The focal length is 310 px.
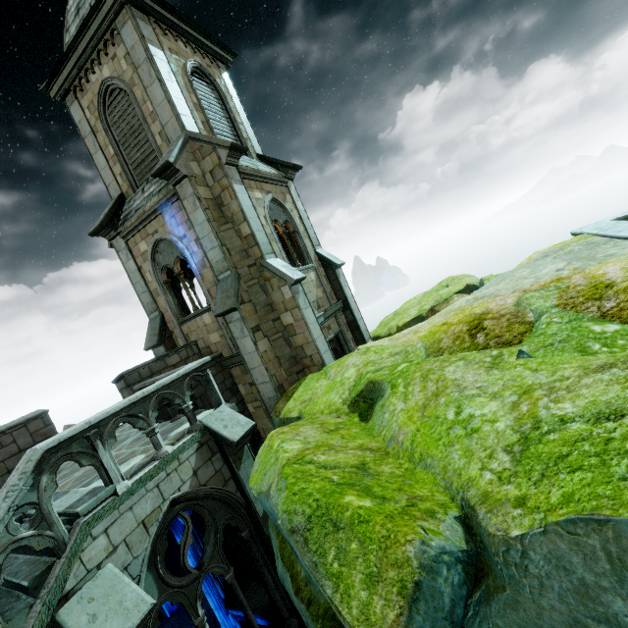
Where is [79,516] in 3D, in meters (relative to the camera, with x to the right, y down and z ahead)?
(-3.53, 3.06, 4.74)

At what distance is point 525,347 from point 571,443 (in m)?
2.18

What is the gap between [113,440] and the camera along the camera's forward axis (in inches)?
214

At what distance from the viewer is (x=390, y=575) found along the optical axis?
250 cm

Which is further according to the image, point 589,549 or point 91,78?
point 91,78

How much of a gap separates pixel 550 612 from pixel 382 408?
10.3 ft

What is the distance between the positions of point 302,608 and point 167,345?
1013 centimetres

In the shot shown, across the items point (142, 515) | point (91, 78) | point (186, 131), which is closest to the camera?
point (142, 515)

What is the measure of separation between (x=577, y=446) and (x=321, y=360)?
8482 mm

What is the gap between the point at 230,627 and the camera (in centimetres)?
872

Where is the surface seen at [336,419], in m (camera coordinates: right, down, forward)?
(0.45, 2.13, 6.35)

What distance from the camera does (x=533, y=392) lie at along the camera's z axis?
334cm

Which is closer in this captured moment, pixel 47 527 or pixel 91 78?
pixel 47 527

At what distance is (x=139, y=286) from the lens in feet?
40.9

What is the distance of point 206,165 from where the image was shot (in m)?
10.6

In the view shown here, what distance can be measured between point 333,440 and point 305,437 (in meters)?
0.53

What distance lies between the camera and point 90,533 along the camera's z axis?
470 centimetres

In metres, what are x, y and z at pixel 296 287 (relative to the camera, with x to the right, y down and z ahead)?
(-0.59, -0.89, 10.79)

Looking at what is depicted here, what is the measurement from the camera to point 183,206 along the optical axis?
10516 mm

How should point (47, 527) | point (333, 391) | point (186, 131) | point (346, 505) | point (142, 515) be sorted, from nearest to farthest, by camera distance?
point (346, 505)
point (47, 527)
point (142, 515)
point (333, 391)
point (186, 131)

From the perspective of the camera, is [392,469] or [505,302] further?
[505,302]

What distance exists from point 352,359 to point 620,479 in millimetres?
6059

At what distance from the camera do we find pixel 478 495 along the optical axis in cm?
287
